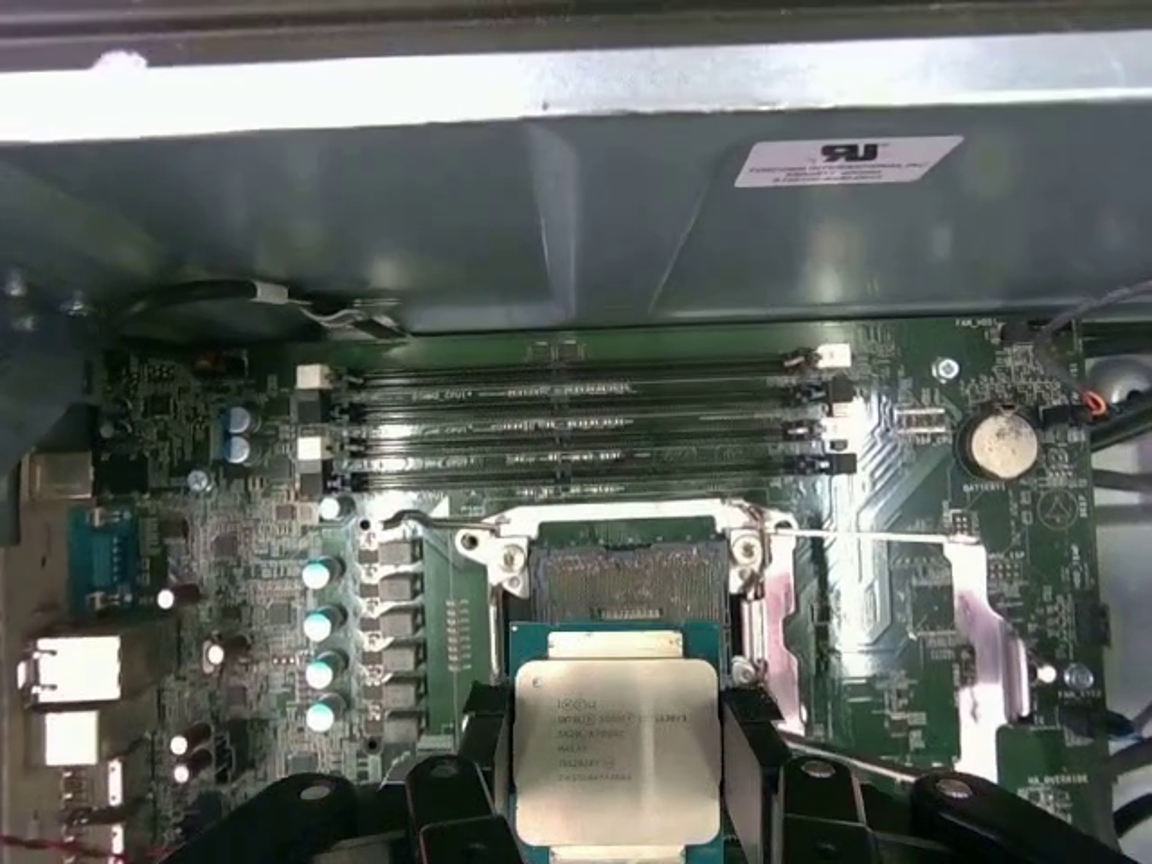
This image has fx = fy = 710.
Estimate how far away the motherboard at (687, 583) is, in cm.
21.3
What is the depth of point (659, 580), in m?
0.213
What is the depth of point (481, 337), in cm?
21.9
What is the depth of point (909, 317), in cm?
22.0
